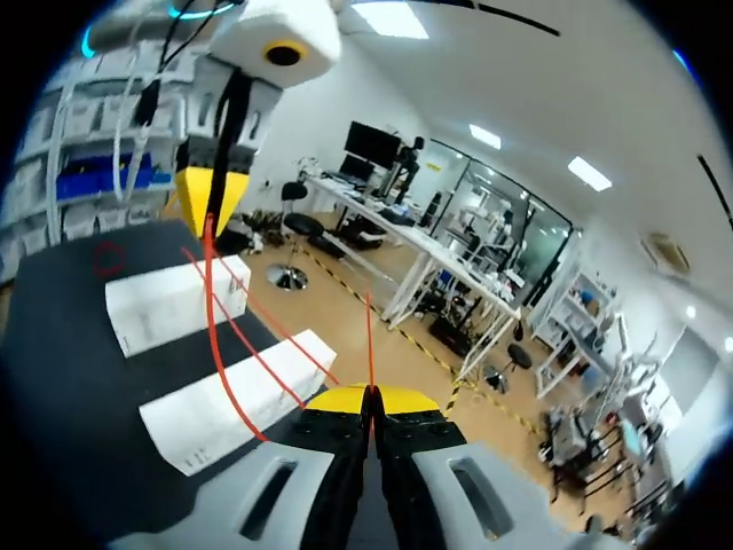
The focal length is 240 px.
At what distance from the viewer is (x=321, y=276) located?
2.221 m

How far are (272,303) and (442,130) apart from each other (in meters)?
5.221

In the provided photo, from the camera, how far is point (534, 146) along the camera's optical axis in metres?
2.634

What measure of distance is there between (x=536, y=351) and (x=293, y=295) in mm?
3562

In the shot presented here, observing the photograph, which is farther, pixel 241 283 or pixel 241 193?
pixel 241 283

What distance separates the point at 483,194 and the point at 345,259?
3.968 meters

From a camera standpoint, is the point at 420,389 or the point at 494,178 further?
the point at 494,178

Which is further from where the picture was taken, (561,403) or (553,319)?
(553,319)

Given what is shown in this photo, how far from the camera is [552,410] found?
5.612 feet

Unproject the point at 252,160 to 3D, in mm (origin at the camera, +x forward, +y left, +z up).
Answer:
(146, 88, 88)

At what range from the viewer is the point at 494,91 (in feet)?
6.251

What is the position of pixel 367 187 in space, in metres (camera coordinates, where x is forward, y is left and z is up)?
(2.280, 0.055, 0.924)

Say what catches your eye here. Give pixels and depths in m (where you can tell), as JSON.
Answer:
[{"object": "tape", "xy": [368, 344]}, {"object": "blocks", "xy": [173, 304], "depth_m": 0.281}]

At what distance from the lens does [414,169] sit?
295.1cm

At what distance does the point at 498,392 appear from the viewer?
1856 mm

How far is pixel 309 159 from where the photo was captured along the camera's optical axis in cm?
211.6

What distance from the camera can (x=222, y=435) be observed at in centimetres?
18.2

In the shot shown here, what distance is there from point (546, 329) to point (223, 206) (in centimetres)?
447.5
